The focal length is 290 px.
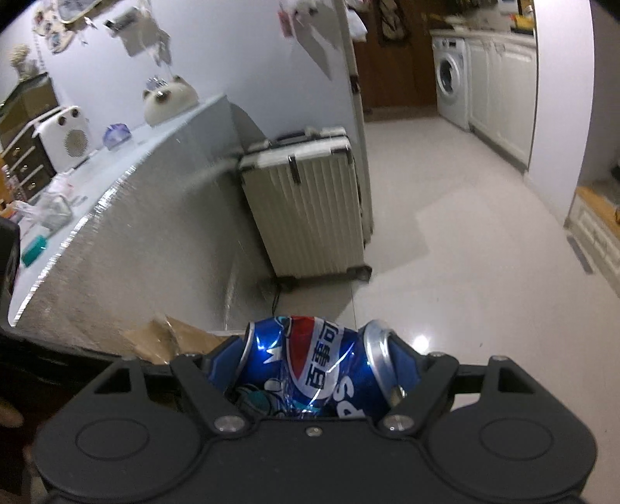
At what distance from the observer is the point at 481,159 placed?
162.8 cm

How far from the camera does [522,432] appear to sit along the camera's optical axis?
1.69 inches

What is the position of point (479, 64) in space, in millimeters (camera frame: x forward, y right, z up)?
(1398, 1142, 1429)

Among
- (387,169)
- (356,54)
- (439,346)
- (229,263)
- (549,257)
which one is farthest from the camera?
(356,54)

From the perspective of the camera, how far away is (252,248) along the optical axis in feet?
2.97

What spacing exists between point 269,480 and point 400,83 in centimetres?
310.3

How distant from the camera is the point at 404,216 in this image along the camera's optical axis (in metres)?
1.33

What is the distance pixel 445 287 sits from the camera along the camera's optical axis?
1.00m

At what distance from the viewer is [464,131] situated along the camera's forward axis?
200.7cm

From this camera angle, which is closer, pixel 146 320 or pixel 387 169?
pixel 146 320

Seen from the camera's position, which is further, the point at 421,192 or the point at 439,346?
the point at 421,192

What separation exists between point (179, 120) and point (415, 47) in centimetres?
267.0

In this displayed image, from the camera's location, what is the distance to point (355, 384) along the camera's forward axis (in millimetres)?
108

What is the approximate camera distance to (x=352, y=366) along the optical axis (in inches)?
4.47

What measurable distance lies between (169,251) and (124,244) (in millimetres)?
112

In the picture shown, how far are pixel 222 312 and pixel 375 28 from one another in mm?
2820

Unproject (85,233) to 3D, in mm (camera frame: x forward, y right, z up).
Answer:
(258, -272, 42)

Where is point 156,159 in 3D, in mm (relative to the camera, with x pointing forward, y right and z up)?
(417, -276, 188)

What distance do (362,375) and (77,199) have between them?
1.682 feet

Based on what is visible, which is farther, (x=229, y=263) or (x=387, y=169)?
(x=387, y=169)

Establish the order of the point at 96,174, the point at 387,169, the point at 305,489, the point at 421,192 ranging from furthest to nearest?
the point at 387,169
the point at 421,192
the point at 96,174
the point at 305,489

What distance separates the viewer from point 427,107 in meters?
2.48

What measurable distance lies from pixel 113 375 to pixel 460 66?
2539 millimetres
